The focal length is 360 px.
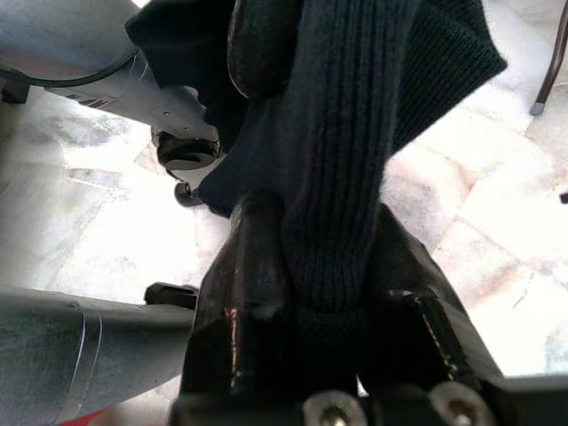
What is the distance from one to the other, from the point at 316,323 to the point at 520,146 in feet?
3.06

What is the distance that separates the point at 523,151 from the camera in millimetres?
802

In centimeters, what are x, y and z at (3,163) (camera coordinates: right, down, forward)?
(-72.2, -11.8, 91.5)

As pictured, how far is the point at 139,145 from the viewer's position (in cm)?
88.5

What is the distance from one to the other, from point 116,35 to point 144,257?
59.7 cm

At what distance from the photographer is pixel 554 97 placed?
84.6 cm

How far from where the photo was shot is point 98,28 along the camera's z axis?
248mm

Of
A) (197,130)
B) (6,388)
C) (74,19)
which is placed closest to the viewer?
(6,388)

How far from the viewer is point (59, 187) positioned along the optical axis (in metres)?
0.87

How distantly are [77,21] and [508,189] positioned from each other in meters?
0.83

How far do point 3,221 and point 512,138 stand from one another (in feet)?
4.01

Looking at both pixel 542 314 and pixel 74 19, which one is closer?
pixel 74 19

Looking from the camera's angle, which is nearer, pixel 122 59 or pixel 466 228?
pixel 122 59

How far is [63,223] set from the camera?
83.5 cm

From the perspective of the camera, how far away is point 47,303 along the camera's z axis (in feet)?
0.73

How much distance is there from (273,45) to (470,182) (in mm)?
817

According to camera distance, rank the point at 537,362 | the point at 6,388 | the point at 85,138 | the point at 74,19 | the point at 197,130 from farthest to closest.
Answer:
the point at 85,138 > the point at 537,362 > the point at 197,130 > the point at 74,19 > the point at 6,388

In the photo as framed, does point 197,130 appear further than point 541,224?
No

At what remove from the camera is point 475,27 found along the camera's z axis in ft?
0.24

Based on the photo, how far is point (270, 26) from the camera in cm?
8.3

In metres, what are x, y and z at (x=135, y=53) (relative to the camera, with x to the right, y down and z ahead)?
(-0.113, -0.118, 0.269)

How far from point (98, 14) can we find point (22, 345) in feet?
0.71

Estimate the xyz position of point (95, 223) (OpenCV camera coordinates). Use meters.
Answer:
(-0.437, 0.032, 0.824)
